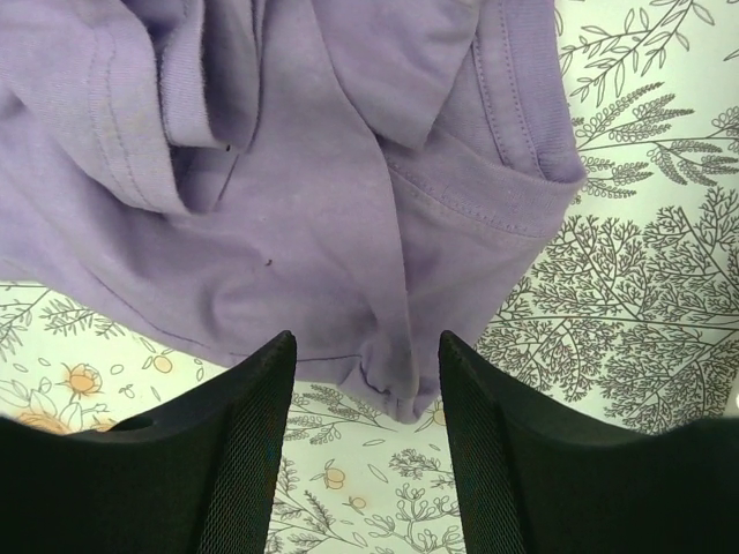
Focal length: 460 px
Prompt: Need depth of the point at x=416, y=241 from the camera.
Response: around 6.5 in

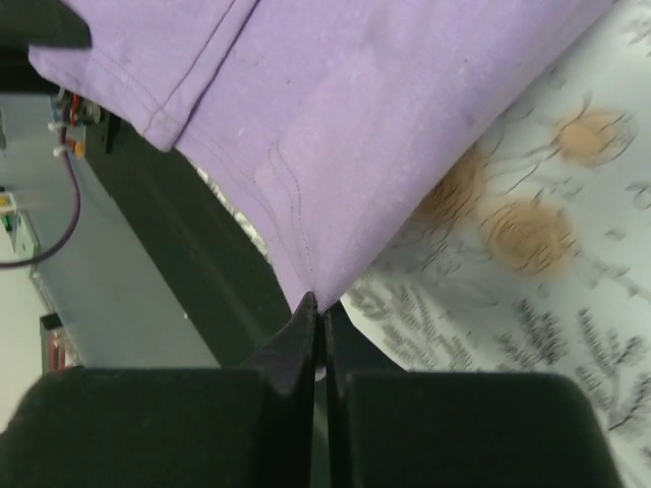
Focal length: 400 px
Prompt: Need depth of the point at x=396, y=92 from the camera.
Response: around 6.1 in

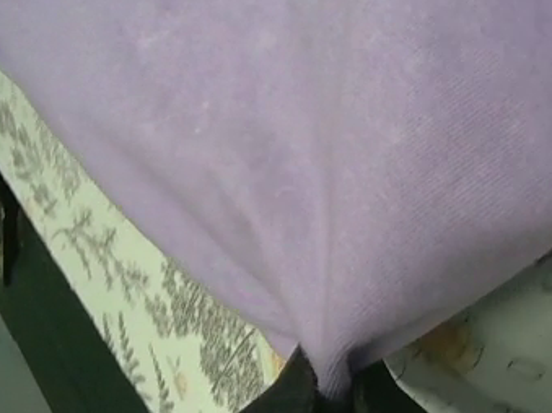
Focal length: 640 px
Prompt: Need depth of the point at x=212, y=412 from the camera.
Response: around 9.6 in

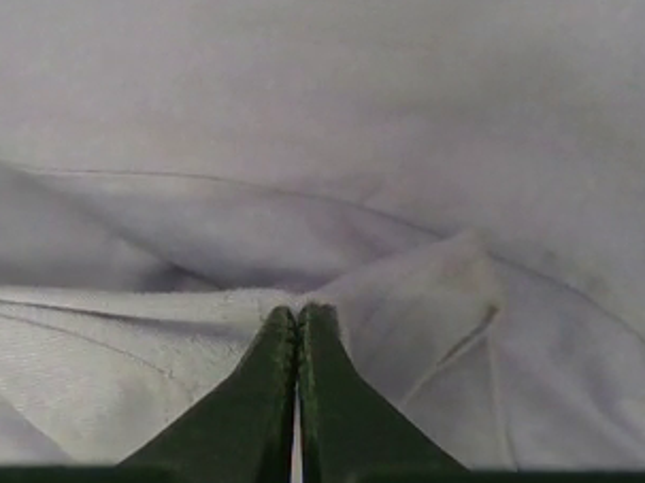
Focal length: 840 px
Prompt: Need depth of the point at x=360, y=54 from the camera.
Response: around 8.0 in

